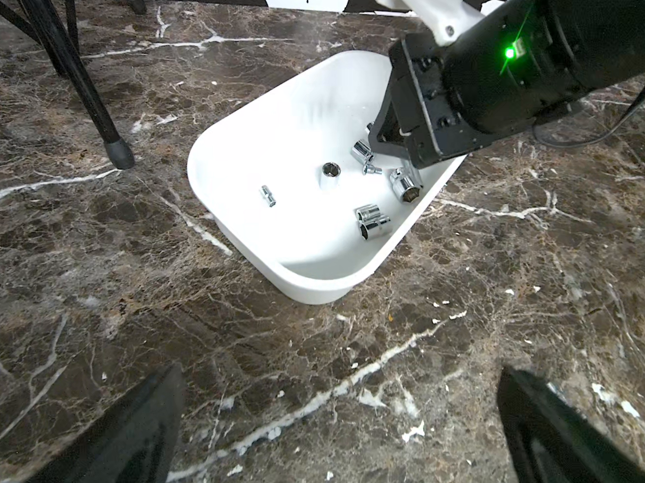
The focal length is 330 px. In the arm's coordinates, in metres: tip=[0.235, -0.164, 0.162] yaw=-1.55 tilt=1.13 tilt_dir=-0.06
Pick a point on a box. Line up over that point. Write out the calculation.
Box: pixel (290, 127)
Where the gripper would land: (303, 430)
Error right in the image ~ -0.034 m
Error up in the image ~ 0.236 m
Image right, in the arm's axes = (cos(yaw), sin(yaw)) = (cos(-1.55), sin(-1.55)) = (0.021, -1.000)
Image up, in the arm's axes = (-sin(yaw), cos(yaw)) = (1.000, 0.021)
Move = error right * image right + error up * image up = -0.034 * (0.021, -1.000) + 0.236 * (1.000, 0.021) = (0.235, 0.039) m
Goal = tip + move = (0.235, -0.164) + (0.235, 0.039) = (0.470, -0.125) m
Distance to move = sqrt(0.235**2 + 0.039**2) = 0.238 m
Lined up before the move (within 0.02 m)? 0.238 >= 0.02, so no
